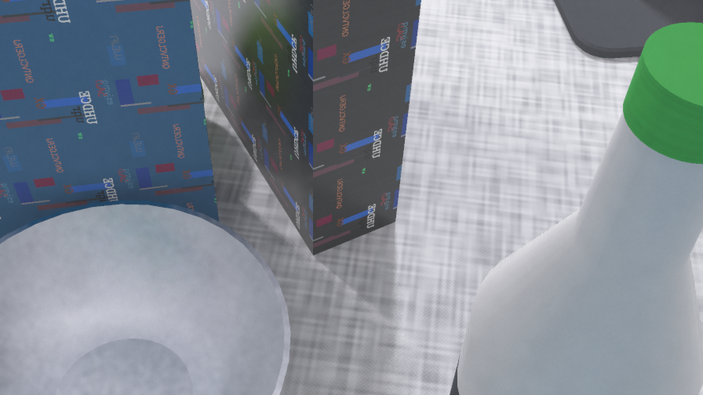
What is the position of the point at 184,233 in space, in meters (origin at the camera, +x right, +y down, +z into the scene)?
(-0.092, 0.020, 0.478)

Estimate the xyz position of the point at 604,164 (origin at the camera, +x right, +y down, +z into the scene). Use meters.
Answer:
(0.065, -0.008, 0.221)

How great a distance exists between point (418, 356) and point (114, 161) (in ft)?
0.654

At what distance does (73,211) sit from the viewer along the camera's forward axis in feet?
1.533

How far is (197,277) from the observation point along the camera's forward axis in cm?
48.3

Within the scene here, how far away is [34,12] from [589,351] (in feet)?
0.929

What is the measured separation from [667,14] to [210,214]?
405 mm

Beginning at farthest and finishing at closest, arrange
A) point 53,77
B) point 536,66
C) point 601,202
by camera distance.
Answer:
1. point 536,66
2. point 53,77
3. point 601,202

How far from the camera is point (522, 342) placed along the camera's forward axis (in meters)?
0.258

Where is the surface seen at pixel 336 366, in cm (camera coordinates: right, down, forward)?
(-0.9, 9.4, 48.0)

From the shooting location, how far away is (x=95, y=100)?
43.1cm

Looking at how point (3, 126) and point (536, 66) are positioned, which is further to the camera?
point (536, 66)

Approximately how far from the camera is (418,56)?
654mm

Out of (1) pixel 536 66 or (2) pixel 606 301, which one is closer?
(2) pixel 606 301

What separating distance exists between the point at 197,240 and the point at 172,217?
1.9 cm

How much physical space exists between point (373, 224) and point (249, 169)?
96 mm

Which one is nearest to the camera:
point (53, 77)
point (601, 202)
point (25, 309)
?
point (601, 202)

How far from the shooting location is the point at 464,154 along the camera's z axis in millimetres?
589

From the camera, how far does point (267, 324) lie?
1.471 feet

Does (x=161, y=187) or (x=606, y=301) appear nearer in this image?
(x=606, y=301)

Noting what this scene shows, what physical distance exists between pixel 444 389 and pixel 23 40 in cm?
28.0

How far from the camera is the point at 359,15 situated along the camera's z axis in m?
0.404

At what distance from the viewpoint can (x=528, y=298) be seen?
0.256m
